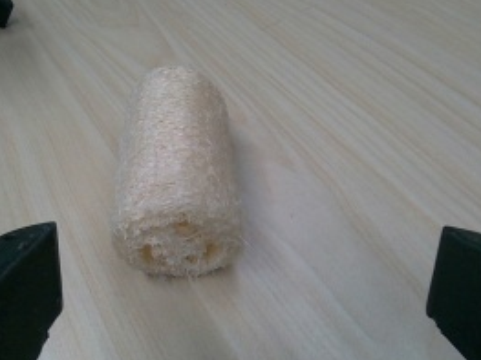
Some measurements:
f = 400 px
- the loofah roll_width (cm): 4
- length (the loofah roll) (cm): 9
